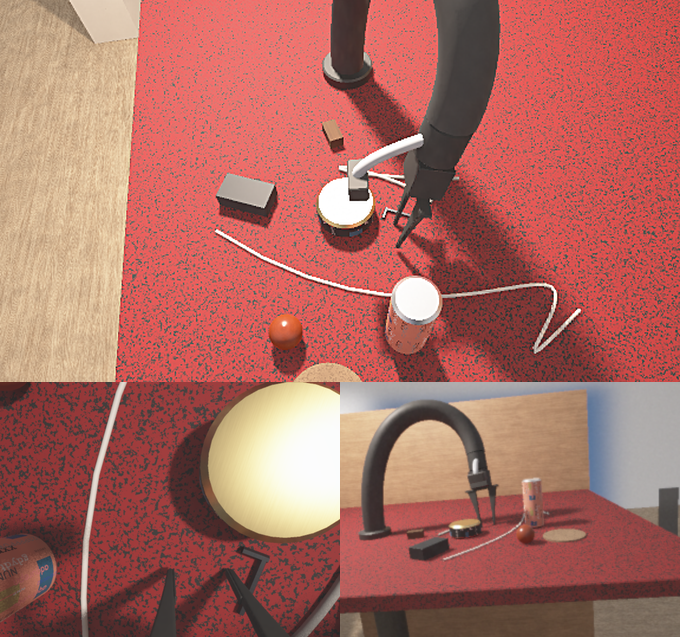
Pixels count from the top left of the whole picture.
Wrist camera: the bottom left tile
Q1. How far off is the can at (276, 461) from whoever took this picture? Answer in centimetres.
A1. Its depth is about 9.7 centimetres.

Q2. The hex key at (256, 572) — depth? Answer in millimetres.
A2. I'd say 131 millimetres.

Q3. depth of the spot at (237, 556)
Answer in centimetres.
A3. Close to 13.7 centimetres.

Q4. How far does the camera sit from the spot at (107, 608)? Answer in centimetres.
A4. It's roughly 15.2 centimetres from the lens.

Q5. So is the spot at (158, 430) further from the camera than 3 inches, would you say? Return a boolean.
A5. true

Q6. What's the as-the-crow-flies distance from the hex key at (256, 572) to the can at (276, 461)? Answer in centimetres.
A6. Around 7.6 centimetres, point to point.

